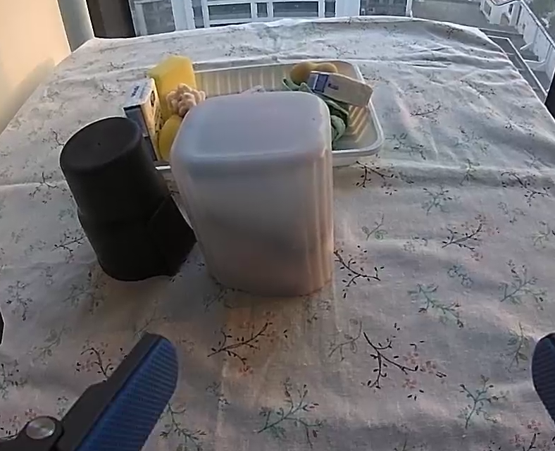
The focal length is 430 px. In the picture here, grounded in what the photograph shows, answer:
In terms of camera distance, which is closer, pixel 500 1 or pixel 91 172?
pixel 91 172

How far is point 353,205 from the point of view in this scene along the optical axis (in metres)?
0.394

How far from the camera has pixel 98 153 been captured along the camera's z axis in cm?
29.4

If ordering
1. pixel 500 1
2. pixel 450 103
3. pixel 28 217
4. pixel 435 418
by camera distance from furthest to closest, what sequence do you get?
1. pixel 500 1
2. pixel 450 103
3. pixel 28 217
4. pixel 435 418

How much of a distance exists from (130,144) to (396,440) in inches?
10.70

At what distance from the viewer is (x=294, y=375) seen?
0.291 metres

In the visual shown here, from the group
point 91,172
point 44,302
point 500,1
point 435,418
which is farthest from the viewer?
point 500,1

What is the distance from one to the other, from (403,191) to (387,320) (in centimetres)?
14.3

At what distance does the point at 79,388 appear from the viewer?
0.961 ft

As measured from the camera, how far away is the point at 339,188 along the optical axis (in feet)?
1.345

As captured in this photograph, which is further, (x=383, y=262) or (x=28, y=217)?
(x=28, y=217)

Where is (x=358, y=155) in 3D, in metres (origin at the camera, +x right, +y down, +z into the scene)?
(0.075, -0.066, 0.396)

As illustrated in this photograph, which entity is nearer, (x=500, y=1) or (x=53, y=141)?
(x=53, y=141)

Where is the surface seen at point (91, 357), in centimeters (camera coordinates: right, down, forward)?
(-15.0, 10.3, 30.9)

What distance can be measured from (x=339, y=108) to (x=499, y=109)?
0.223 m

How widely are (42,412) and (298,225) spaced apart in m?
0.248

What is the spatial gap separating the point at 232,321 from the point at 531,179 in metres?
0.330

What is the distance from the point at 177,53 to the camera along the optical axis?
2.130 feet

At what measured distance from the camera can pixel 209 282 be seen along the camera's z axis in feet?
1.147

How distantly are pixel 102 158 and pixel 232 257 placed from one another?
0.119 m

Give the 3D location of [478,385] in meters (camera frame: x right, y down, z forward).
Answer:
(0.138, 0.116, 0.267)

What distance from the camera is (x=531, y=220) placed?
0.360m

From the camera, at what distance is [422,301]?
12.54 inches
